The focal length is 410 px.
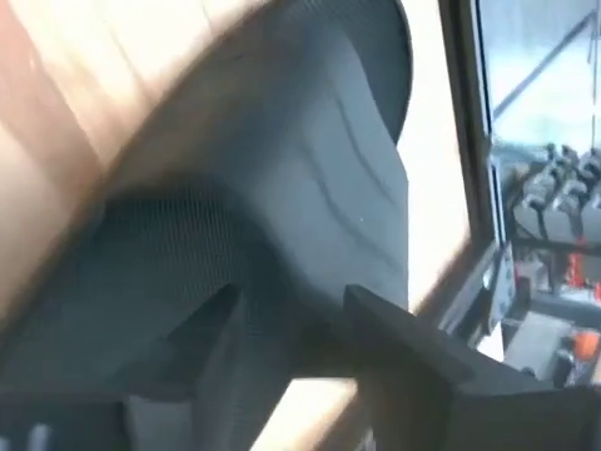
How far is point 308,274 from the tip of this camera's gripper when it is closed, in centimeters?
2.3

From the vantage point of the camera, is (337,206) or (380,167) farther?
(380,167)

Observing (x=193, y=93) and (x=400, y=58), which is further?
(x=400, y=58)

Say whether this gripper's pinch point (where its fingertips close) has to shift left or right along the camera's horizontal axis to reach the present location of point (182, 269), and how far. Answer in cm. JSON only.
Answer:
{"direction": "left", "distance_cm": 3.8}

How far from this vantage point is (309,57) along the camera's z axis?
152 millimetres

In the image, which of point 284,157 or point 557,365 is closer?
point 284,157

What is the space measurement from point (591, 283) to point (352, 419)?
9.031 ft

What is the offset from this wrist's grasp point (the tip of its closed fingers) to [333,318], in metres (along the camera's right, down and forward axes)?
(0.011, 0.011, 0.023)

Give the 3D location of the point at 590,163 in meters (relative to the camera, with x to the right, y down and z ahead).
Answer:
(1.721, -0.370, 2.593)

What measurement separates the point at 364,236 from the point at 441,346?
96 mm

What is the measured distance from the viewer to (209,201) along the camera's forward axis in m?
0.121

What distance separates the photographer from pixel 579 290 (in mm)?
2544

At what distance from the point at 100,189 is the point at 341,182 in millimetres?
87

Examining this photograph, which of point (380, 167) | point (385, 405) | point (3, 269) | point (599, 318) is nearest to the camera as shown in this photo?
point (385, 405)

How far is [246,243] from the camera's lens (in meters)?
0.125

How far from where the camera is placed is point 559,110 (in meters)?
3.041

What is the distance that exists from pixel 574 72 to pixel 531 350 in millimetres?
2113

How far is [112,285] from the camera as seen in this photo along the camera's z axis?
0.123m

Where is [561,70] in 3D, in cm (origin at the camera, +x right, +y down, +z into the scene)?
(178.3, -106.2, 296.8)

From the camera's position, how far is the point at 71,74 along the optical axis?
0.422 feet

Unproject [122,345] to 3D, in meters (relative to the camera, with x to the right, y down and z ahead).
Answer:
(-0.058, 0.039, 0.126)

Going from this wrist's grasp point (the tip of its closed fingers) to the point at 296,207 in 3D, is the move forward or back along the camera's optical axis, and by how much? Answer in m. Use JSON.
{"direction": "forward", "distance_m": 0.024}

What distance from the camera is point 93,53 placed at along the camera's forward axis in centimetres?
13.3

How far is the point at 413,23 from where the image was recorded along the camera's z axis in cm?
26.2

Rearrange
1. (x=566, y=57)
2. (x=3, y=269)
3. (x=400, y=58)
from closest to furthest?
(x=3, y=269) < (x=400, y=58) < (x=566, y=57)

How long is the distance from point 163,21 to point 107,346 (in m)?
0.118

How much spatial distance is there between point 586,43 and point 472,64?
150.11 inches
